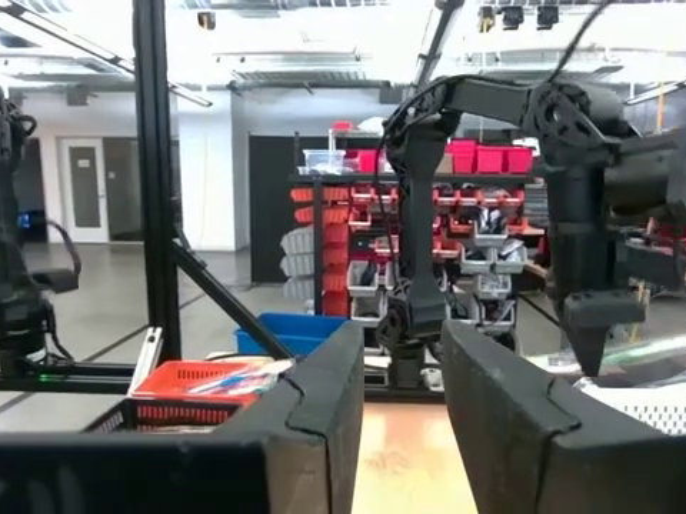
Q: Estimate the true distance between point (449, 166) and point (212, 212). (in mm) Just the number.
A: 3807
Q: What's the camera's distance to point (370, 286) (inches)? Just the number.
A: 94.0
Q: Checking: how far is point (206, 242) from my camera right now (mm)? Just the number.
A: 5477
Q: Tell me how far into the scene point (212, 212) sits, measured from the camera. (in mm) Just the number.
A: 5436
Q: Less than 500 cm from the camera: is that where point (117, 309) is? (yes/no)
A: yes
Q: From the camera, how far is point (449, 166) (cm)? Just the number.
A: 223.0
